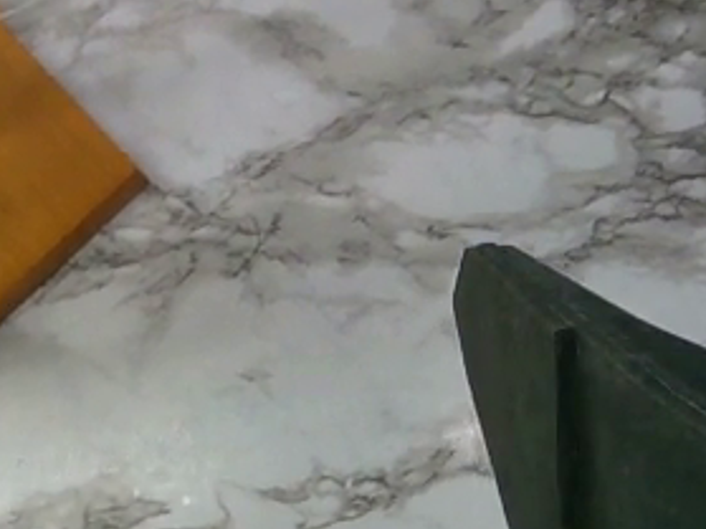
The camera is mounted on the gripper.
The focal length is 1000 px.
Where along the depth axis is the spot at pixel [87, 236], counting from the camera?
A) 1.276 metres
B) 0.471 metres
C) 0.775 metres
B)
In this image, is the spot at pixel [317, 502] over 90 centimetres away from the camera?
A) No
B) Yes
A)
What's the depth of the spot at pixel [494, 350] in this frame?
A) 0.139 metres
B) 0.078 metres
A)
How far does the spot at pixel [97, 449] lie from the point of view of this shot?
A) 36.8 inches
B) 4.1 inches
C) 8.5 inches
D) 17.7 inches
D)
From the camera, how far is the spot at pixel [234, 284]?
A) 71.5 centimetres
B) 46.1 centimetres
B)
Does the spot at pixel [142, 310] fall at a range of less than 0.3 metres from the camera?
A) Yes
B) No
B)
